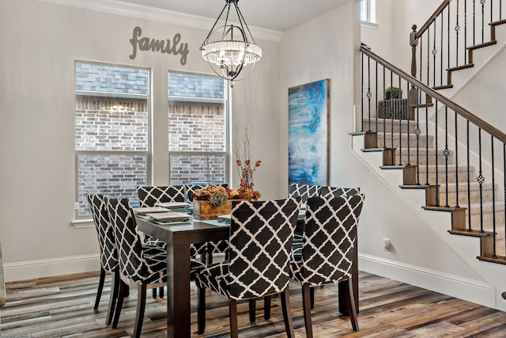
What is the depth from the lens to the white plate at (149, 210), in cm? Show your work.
Edge pixels: (133, 211), (169, 209)
Actual span across the line of sight ≈ 29.2 cm
Span in pixels = √((169 − 133)² + (211 − 209)²) = 36 px
Focal length ≈ 420 px
Distance from the camera = focal length × actual span / span in pixels = 420 × 29.2 / 36 = 340.7 cm
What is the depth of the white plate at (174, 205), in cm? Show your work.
Edge pixels: (156, 206), (190, 204)
Actual span across the line of sight ≈ 29.9 cm
Span in pixels = √((190 − 156)² + (206 − 204)²) = 34 px
Distance from the camera = focal length × actual span / span in pixels = 420 × 29.9 / 34 = 369.4 cm
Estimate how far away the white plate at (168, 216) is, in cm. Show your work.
Edge pixels: (148, 218), (190, 216)
Actual span across the line of sight ≈ 30.3 cm
Span in pixels = √((190 − 148)² + (218 − 216)²) = 42 px
Distance from the camera = focal length × actual span / span in pixels = 420 × 30.3 / 42 = 303.0 cm
